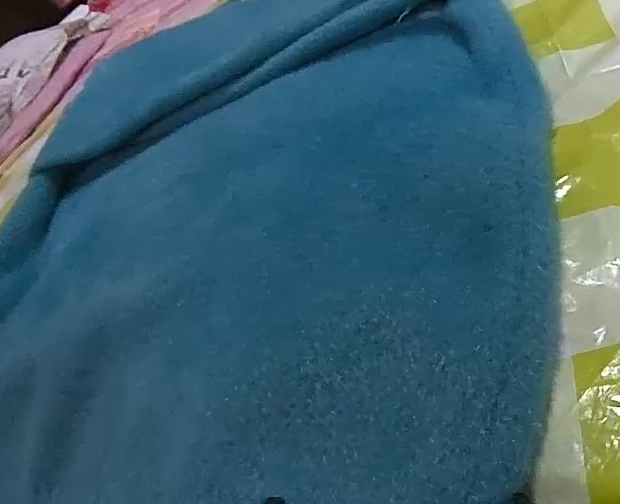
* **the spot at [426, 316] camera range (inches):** 7
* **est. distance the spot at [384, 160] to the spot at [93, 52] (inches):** 38
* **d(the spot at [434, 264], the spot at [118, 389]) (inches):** 6
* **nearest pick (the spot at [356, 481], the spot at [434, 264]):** spot at [356, 481]
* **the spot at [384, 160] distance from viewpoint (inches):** 10
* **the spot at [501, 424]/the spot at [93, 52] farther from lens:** spot at [93, 52]
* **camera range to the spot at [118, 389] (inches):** 10
